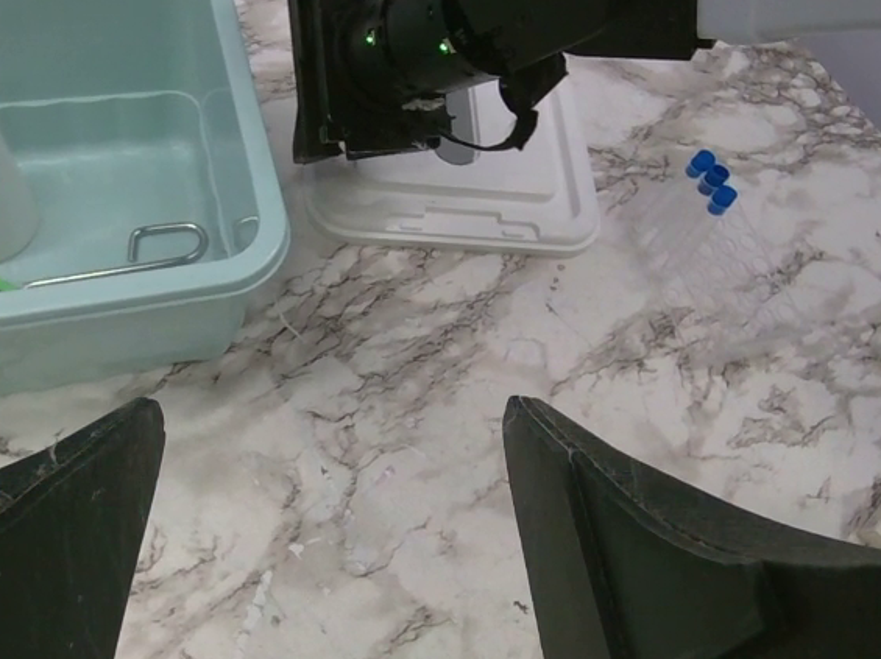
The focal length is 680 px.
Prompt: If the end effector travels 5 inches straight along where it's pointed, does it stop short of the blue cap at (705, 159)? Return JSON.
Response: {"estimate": true}

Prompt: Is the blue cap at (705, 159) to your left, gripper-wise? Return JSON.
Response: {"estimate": false}

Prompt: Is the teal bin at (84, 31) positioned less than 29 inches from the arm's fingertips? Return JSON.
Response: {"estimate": true}

